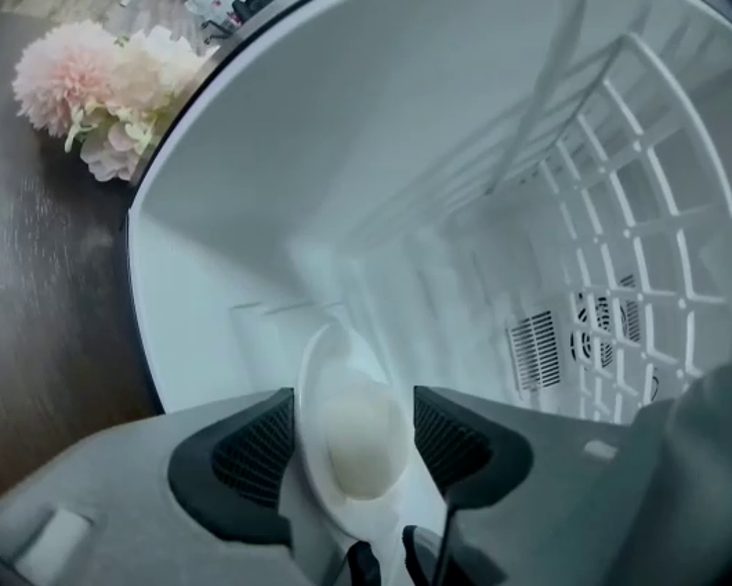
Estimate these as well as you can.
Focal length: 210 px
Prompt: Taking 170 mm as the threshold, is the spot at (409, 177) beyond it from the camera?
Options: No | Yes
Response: No

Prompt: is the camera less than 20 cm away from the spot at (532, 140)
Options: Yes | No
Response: Yes

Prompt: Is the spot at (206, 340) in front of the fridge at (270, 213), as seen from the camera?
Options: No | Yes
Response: Yes

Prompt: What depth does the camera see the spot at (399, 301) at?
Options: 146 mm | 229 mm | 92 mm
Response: 229 mm

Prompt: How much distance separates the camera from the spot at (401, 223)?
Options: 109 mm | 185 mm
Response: 185 mm

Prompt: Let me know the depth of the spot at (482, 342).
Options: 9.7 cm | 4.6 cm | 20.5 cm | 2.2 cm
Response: 20.5 cm

